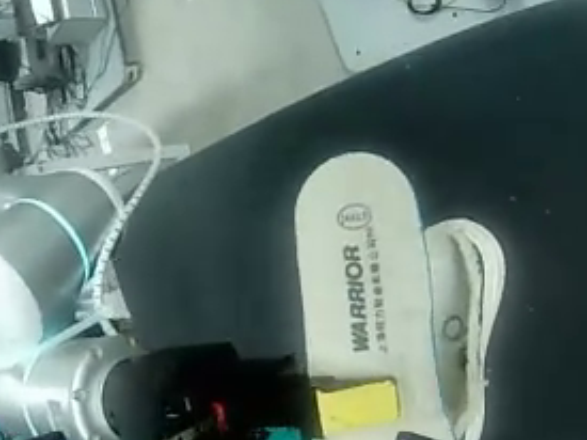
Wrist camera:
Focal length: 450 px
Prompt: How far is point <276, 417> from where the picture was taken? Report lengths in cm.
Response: 22.2 centimetres.

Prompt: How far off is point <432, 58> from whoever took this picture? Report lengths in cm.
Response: 35.1 centimetres.

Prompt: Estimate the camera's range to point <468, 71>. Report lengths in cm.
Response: 33.5 centimetres.

